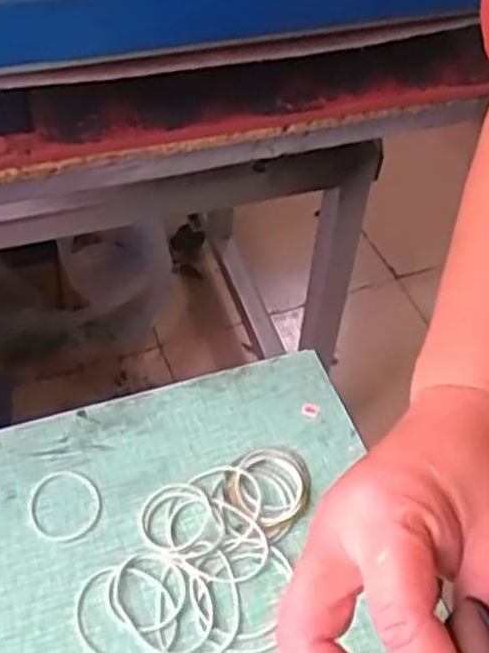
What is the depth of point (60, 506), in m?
0.459
